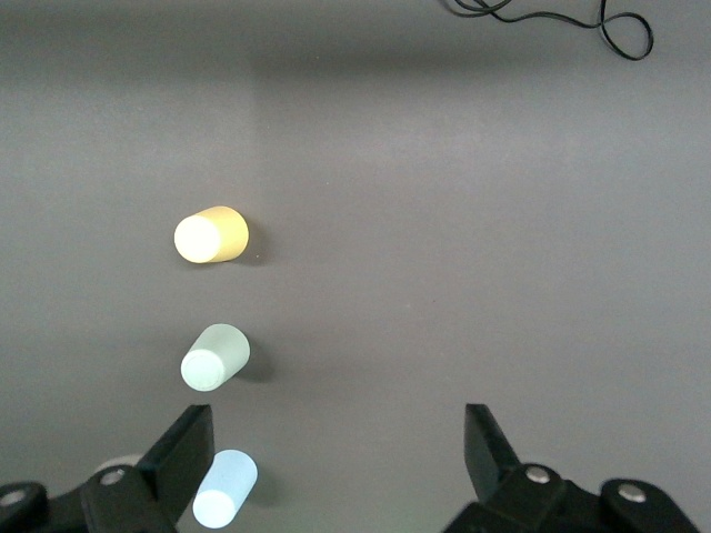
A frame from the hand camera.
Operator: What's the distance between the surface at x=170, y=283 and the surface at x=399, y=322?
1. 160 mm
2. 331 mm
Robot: 2. 331 mm
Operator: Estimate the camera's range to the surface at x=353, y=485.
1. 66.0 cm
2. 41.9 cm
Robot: 1. 66.0 cm
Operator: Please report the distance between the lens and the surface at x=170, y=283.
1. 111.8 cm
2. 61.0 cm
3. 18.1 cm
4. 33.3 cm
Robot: 2. 61.0 cm
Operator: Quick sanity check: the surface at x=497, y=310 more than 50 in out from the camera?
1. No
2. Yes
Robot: 1. No
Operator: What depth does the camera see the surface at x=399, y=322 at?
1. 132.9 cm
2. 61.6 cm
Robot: 2. 61.6 cm
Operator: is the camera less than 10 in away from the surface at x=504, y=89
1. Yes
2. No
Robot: 2. No
